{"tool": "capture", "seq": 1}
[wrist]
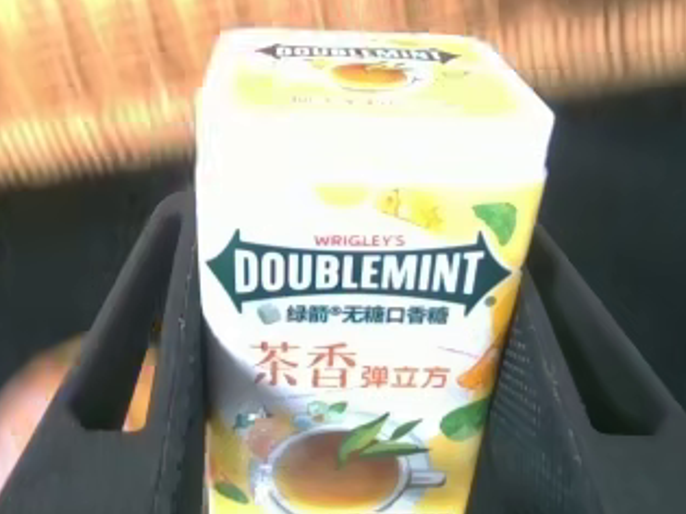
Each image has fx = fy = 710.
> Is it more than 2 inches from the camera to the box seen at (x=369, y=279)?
yes
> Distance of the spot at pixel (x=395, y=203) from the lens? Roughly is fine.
roughly 3 inches
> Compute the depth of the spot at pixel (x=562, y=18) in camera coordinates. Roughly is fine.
roughly 9 inches
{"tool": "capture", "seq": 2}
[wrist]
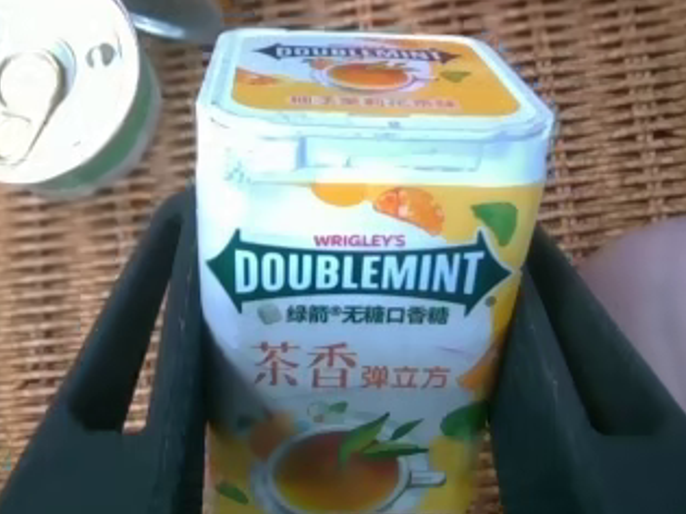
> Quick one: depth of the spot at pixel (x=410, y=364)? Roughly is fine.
roughly 4 inches
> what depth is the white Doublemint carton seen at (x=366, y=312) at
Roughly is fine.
roughly 4 inches
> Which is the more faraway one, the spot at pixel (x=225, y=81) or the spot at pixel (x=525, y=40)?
the spot at pixel (x=525, y=40)
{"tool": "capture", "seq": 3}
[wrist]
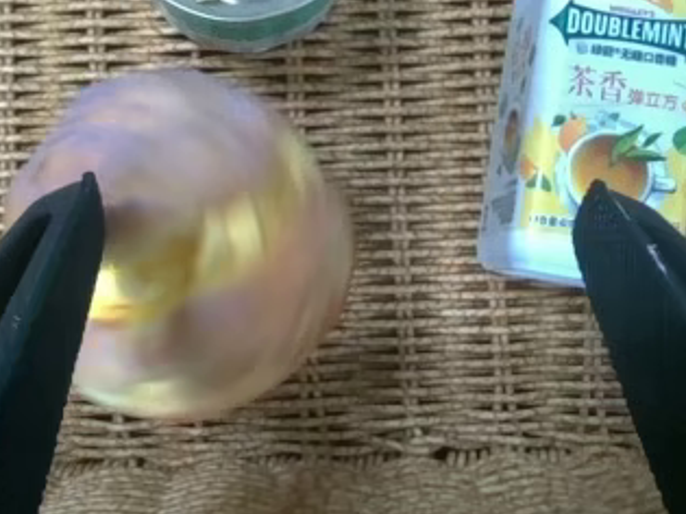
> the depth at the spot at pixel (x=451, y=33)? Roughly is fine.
roughly 8 inches
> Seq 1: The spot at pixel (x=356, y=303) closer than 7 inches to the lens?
yes
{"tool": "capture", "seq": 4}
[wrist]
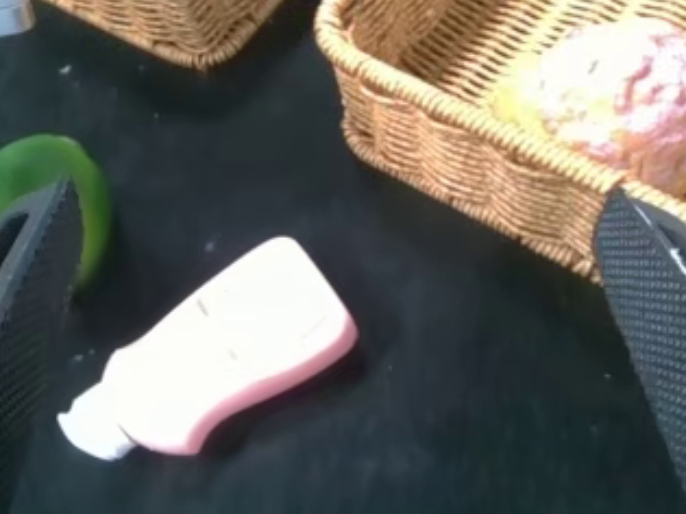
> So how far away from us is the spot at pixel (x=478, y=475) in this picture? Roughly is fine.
roughly 10 inches
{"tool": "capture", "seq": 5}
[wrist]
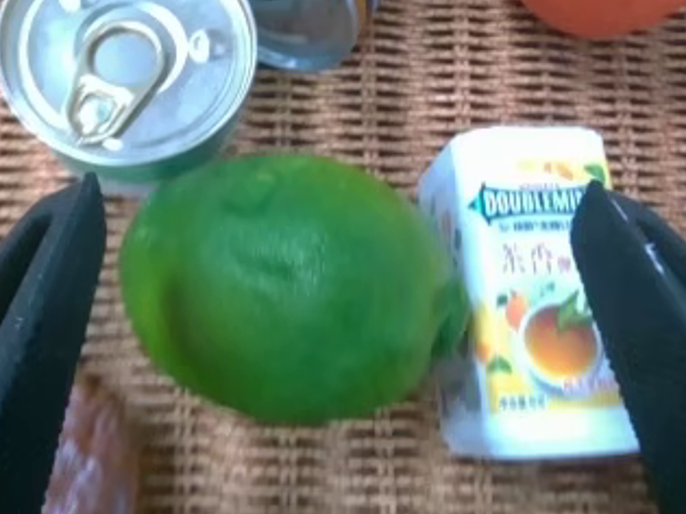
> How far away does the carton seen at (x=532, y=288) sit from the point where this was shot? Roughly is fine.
roughly 7 inches
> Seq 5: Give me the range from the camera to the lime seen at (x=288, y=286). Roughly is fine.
roughly 5 inches
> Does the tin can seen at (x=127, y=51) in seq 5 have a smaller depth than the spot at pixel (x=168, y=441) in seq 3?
yes
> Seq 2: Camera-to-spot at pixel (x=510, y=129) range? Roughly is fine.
roughly 4 inches
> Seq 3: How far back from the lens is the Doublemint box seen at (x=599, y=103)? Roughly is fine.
roughly 7 inches
